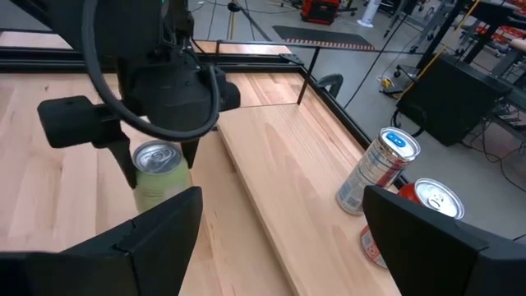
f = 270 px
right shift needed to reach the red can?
yep
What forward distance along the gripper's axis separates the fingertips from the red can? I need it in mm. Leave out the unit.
161
